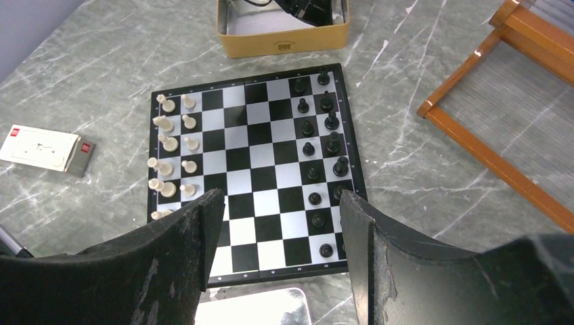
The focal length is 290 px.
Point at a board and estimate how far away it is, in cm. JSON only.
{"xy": [254, 164], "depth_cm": 38.8}
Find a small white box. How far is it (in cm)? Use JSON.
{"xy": [54, 150], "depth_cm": 40.1}
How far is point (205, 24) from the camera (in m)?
0.49
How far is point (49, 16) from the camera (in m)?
0.51
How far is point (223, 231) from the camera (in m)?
0.37
